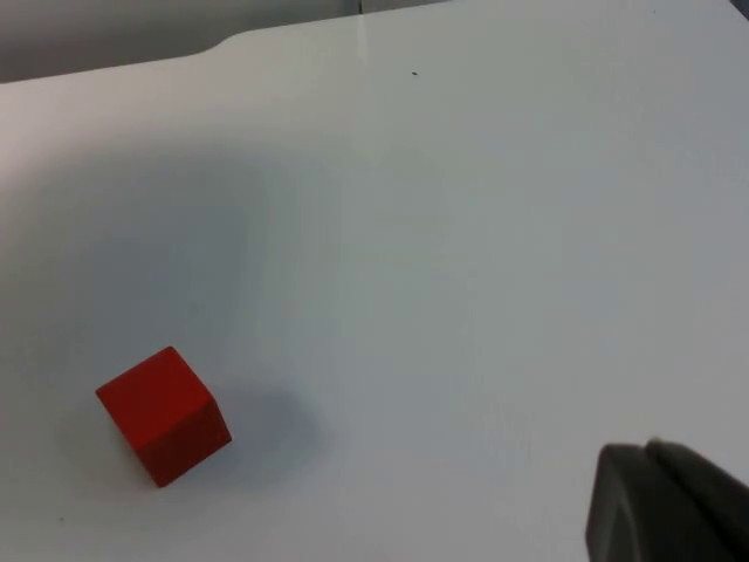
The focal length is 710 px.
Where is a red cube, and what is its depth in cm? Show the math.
Pixel: (159, 404)
Endpoints: (135, 367), (198, 461)
Span in pixels = sqrt((198 - 135)^2 + (461 - 367)^2) = 113 px
Real span ≈ 6.7 cm
Depth = focal length * real span / span in pixels = 710 * 6.7 / 113 = 42.1 cm
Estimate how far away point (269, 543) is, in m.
0.40
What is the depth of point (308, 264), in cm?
52.9
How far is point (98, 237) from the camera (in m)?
0.56
